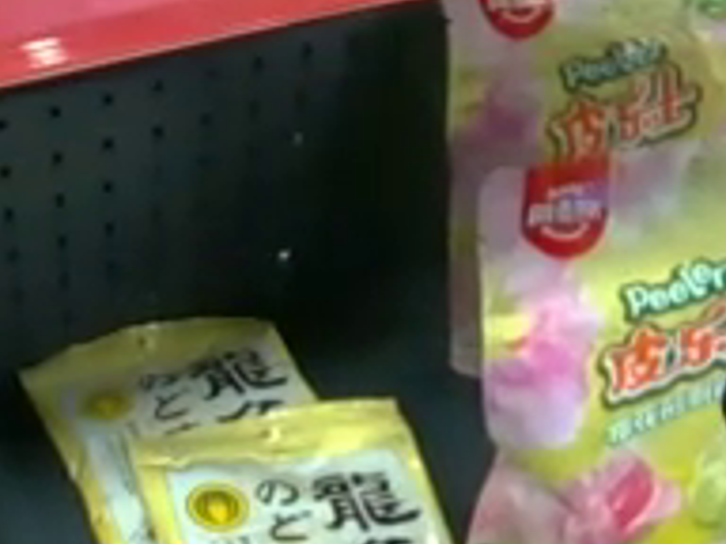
The surface at x=398, y=372 is how far from the surface at x=85, y=171? I need it in cm. Answer in JSON.
=> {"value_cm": 18.8}
Distance of the surface at x=398, y=372 from the lens? I need it in cm. Answer in JSON.
=> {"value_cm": 63.4}
Work out whether the surface at x=73, y=5 or the surface at x=361, y=81 is the more distant one. Answer in JSON.
=> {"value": "surface at x=361, y=81"}
What's the distance to the surface at x=183, y=330 from the camera position? I need it in cm. Answer in JSON.
=> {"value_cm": 62.0}
